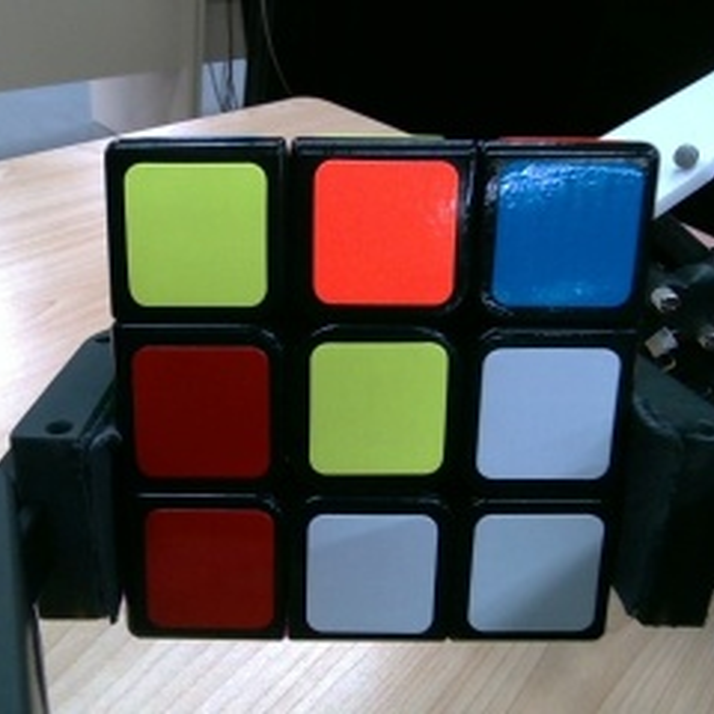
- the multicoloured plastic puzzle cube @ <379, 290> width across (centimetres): 6.1
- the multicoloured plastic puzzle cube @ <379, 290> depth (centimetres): 7.6
